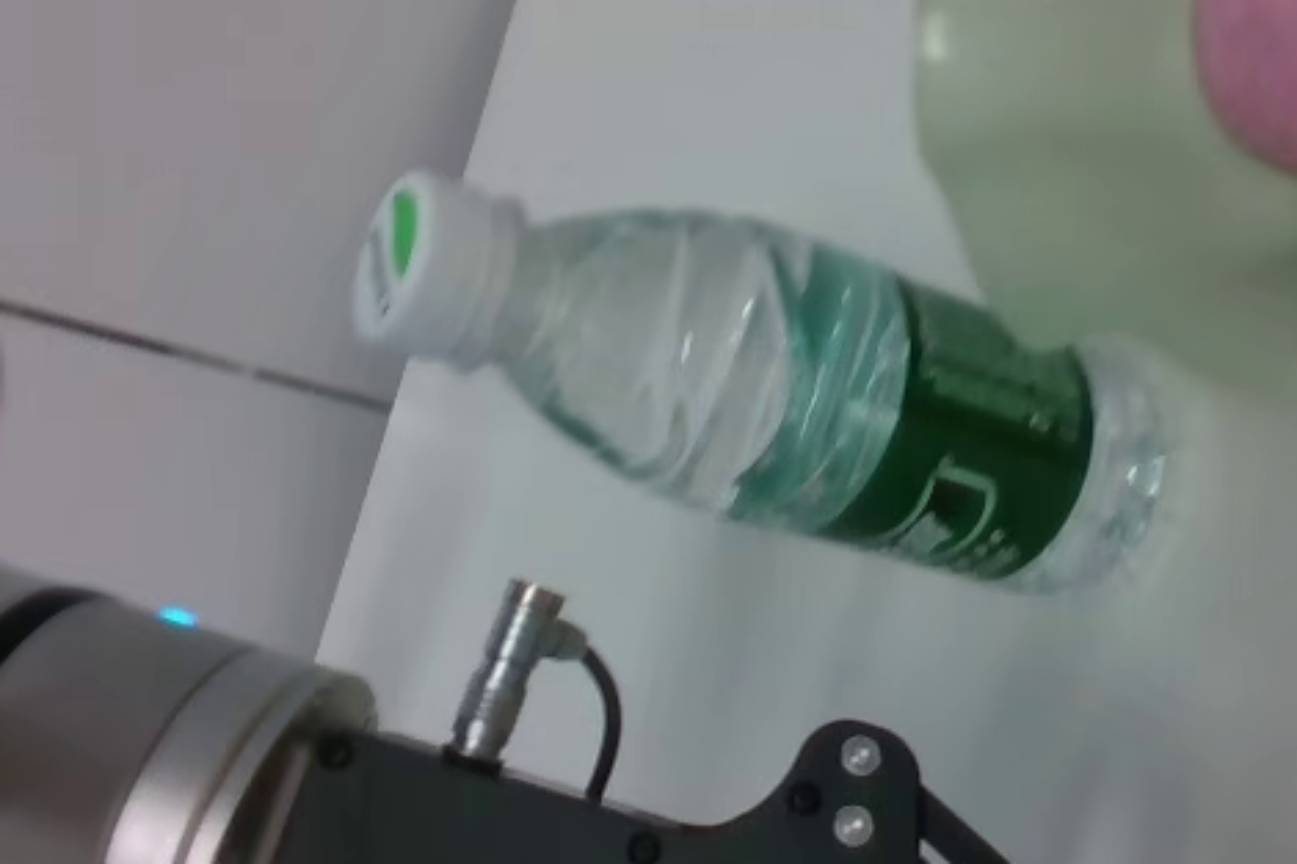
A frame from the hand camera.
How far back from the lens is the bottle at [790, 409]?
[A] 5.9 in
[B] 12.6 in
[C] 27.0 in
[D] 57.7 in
B
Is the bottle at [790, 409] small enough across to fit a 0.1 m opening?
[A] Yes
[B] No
A
